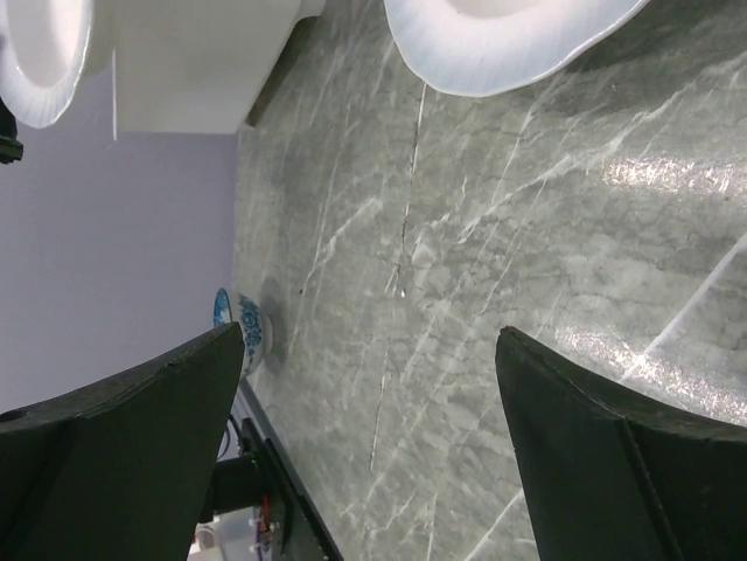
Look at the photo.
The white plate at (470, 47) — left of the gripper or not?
No
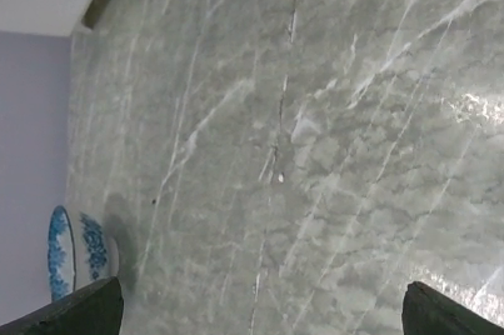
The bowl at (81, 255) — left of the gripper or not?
Yes
